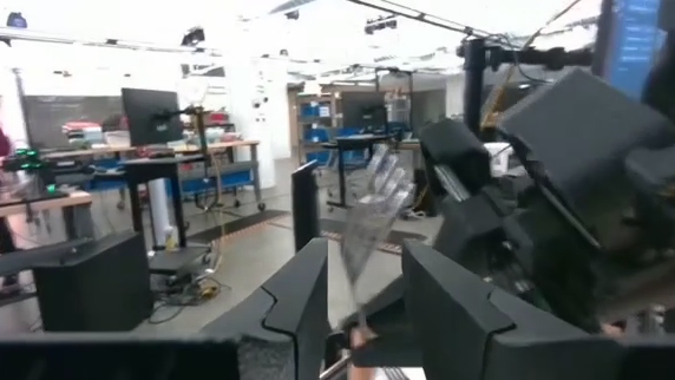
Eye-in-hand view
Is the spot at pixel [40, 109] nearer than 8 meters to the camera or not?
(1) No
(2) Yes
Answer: 2
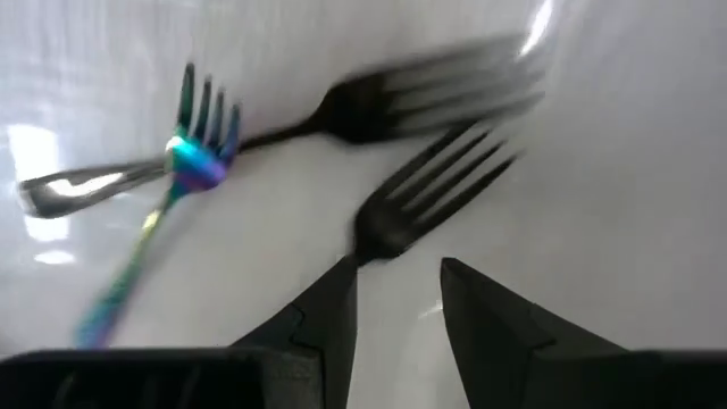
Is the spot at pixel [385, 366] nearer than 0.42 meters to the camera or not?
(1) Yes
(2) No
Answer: 1
